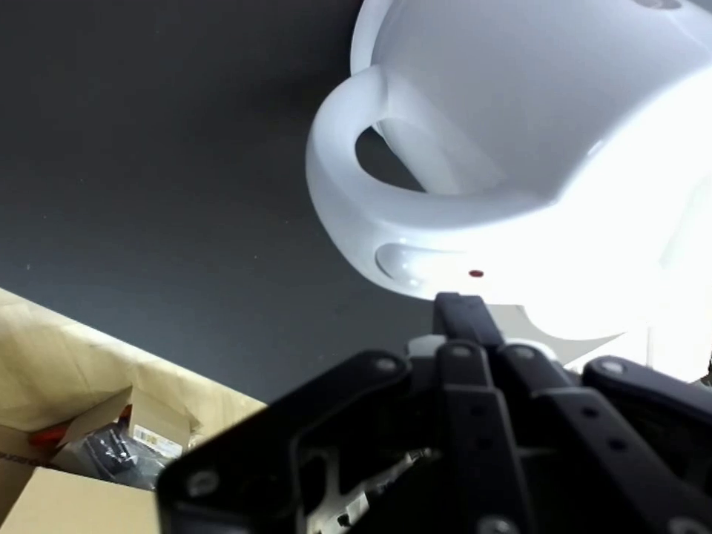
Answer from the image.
**Find the handle and give the pixel.**
(346, 179)

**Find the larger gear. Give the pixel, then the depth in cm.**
not in this picture

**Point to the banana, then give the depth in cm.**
no banana in view

**Locate an oval switch and estimate the distance from the camera (cm).**
(409, 265), 18cm

